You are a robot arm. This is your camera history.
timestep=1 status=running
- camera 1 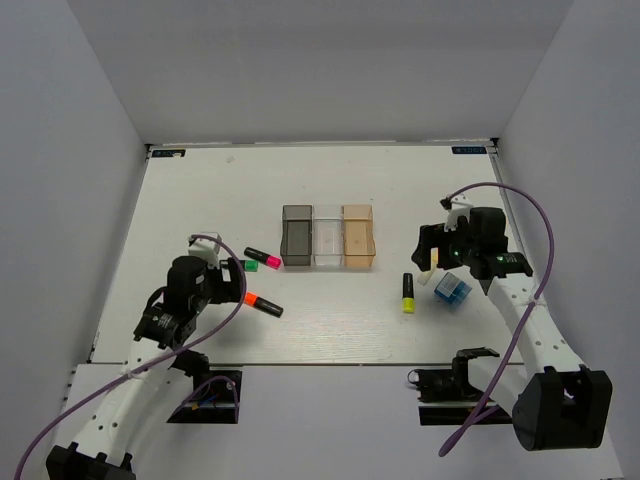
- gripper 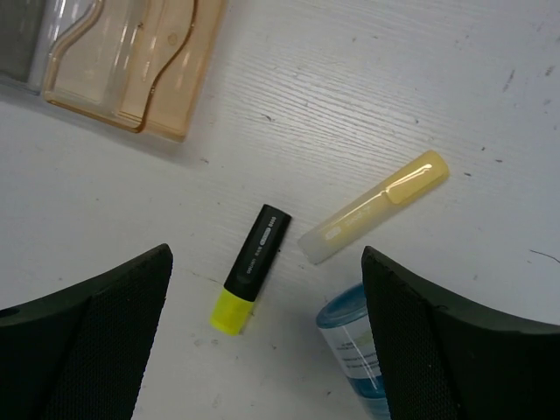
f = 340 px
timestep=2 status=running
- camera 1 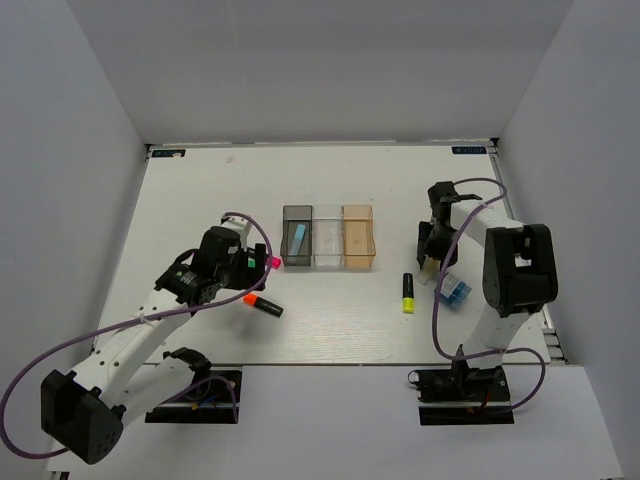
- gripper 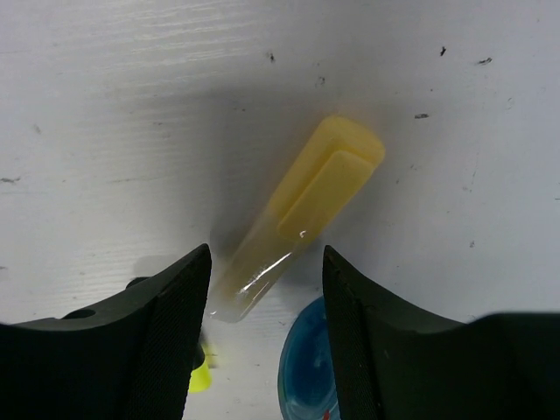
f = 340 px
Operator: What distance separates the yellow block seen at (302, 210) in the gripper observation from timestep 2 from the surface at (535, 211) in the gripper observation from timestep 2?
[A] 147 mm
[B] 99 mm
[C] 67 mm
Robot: B
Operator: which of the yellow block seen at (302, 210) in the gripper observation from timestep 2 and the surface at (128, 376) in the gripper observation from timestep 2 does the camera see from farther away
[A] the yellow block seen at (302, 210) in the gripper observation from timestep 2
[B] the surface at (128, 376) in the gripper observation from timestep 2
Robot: A
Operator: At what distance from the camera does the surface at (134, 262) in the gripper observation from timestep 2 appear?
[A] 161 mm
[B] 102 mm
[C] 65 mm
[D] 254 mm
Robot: A
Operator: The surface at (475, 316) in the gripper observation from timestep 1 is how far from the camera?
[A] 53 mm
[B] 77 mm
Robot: B
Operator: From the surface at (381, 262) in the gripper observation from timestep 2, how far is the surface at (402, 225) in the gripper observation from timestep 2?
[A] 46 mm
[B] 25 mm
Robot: B
